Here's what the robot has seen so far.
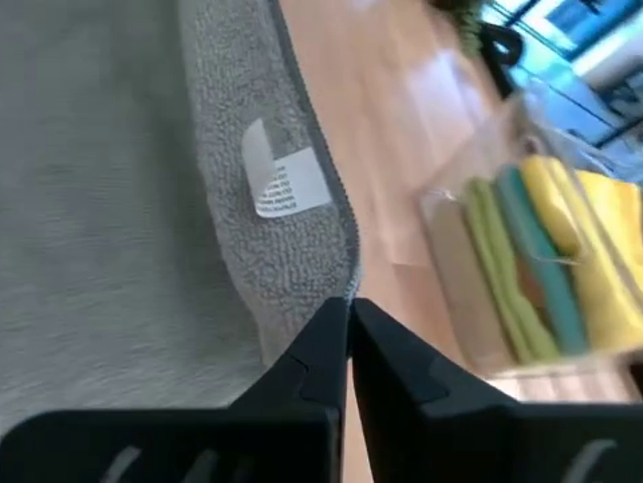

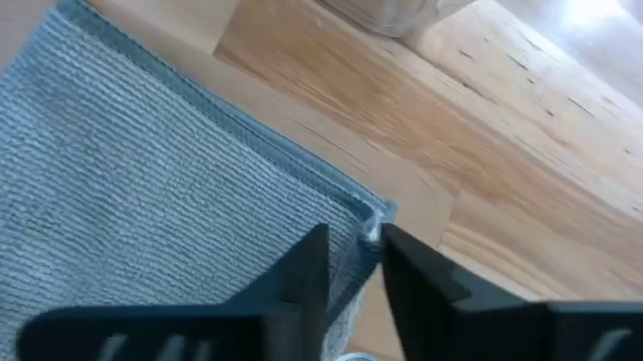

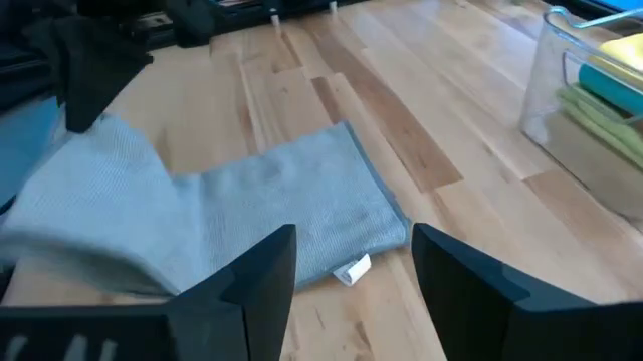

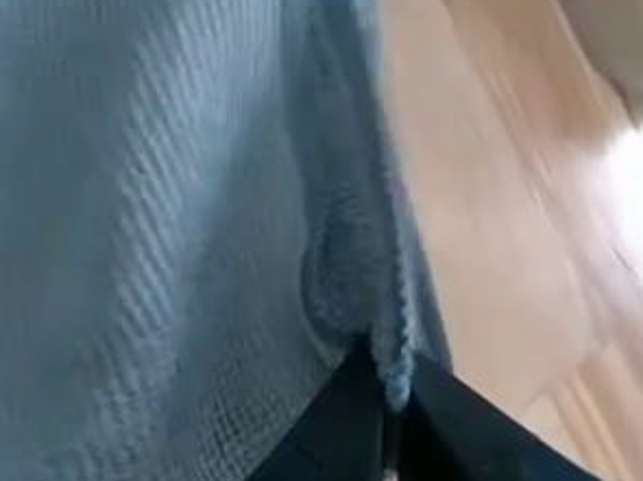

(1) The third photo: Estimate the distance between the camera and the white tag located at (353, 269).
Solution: 24.6 cm.
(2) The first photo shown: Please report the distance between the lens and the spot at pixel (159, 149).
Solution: 21.2 cm.
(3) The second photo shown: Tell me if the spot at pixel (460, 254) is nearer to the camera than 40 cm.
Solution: Yep.
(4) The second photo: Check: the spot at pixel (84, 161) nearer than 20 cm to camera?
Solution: Yep.
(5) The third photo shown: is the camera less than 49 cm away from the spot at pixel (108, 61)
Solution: Yep.
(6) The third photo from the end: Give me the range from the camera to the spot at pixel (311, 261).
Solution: 7.6 cm.
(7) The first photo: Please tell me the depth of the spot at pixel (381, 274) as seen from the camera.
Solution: 26.7 cm.
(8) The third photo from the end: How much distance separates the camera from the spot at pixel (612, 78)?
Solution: 17.6 cm.
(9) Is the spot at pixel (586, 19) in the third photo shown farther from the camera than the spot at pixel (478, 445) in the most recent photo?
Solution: Yep.
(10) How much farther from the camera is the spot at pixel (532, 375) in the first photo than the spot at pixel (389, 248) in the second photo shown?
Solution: 21.8 cm.
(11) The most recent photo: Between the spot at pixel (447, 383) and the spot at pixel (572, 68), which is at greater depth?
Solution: The spot at pixel (572, 68).
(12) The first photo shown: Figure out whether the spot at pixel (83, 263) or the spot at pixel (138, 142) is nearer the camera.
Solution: The spot at pixel (83, 263).
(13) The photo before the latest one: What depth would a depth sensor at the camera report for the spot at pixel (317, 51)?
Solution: 48.9 cm.
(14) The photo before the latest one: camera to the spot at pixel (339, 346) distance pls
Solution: 21.3 cm.
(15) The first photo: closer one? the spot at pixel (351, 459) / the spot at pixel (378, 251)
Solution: The spot at pixel (351, 459).
